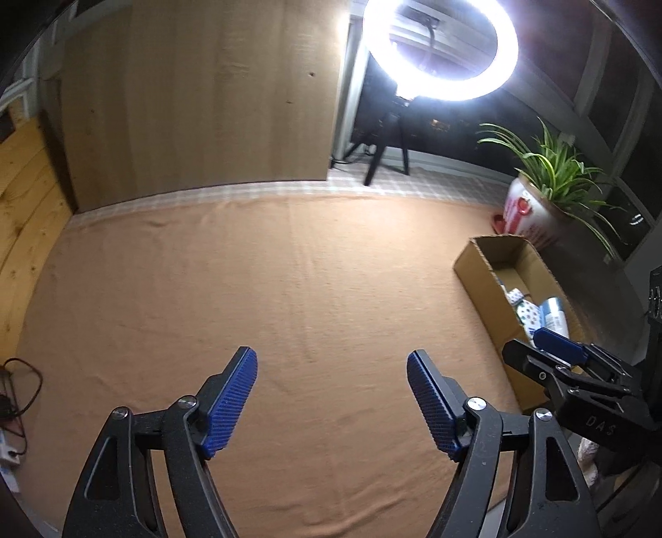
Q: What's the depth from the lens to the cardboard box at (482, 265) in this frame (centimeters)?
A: 30.3 cm
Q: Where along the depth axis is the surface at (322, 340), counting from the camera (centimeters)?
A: 27.2 cm
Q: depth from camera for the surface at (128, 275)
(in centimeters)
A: 27.4 cm
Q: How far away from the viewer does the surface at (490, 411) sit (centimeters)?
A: 6.2 cm
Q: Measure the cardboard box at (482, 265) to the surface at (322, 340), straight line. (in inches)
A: 9.2 in
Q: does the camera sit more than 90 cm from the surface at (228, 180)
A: no
